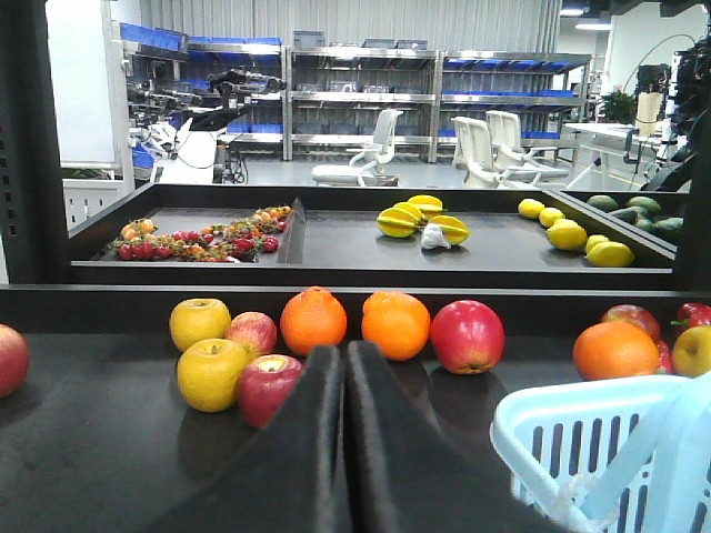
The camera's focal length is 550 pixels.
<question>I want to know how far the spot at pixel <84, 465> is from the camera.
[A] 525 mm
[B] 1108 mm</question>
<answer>A</answer>
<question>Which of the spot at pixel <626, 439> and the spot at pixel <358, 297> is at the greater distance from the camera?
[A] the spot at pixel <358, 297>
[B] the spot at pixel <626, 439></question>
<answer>A</answer>
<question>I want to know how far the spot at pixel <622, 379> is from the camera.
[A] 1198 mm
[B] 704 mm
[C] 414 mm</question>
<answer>C</answer>
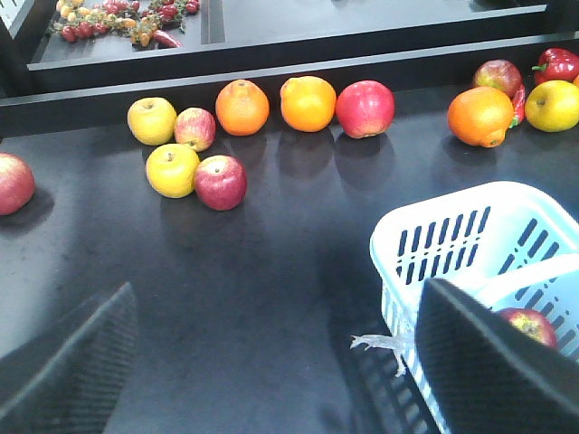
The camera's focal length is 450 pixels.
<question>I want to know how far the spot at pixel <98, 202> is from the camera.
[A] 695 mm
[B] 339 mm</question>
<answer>A</answer>
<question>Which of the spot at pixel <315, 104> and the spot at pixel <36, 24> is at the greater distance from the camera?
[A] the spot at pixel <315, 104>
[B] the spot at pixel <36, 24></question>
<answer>B</answer>
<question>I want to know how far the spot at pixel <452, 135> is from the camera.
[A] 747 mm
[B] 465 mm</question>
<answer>A</answer>
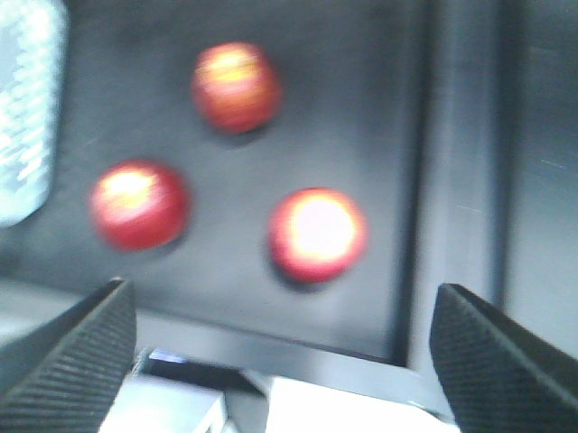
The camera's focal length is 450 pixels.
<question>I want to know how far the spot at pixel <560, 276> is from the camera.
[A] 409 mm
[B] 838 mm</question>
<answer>A</answer>
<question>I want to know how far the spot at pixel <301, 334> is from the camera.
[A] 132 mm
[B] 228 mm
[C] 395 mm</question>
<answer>C</answer>
